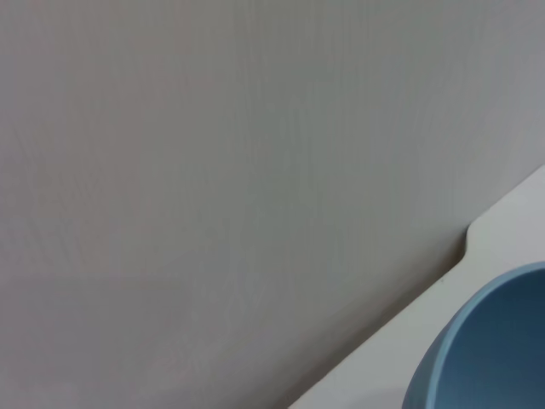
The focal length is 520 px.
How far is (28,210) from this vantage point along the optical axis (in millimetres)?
225

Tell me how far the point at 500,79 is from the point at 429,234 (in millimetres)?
141

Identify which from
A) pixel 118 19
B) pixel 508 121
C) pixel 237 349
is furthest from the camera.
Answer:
pixel 508 121

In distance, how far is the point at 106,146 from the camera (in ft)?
0.768

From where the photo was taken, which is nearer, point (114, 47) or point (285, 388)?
point (114, 47)

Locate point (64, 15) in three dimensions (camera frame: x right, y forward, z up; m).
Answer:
(-0.078, 0.201, 0.074)

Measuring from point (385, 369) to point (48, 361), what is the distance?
9.37 inches

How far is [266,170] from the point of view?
0.992 feet

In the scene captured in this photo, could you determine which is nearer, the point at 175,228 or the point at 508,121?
the point at 175,228

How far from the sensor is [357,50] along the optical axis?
1.007 ft

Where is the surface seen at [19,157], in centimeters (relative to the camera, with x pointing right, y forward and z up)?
(-10.1, 21.4, 2.0)

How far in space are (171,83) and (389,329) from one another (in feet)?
0.904

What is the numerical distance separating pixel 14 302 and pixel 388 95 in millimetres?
250

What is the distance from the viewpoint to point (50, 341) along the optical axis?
26.0 cm

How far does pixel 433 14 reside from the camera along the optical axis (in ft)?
1.102

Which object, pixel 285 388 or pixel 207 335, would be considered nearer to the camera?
pixel 207 335

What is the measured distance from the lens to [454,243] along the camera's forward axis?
0.499 metres

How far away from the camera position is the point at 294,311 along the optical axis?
37.9cm

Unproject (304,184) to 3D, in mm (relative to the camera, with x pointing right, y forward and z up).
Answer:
(24, 328, 14)

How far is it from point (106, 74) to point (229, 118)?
0.228ft

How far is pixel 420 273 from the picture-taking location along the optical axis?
1.579 ft

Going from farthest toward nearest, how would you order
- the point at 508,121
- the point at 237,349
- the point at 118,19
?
the point at 508,121
the point at 237,349
the point at 118,19

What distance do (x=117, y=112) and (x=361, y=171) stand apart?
185mm
